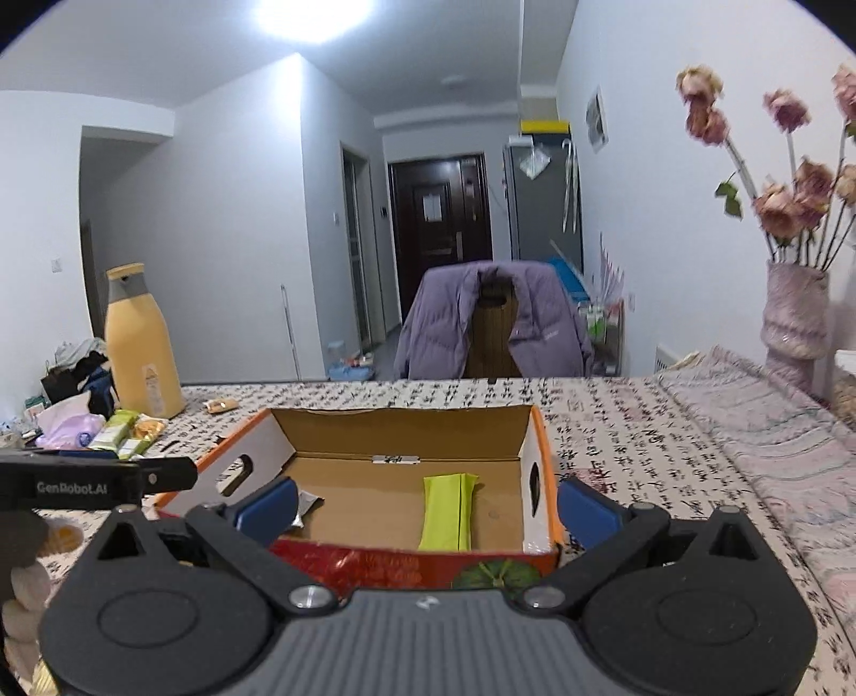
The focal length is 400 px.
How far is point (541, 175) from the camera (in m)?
2.628
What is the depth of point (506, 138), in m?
3.954
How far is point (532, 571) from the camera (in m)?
0.223
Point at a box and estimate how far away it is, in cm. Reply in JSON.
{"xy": [396, 429], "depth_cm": 46.1}
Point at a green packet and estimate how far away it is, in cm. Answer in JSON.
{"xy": [448, 512], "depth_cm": 35.6}
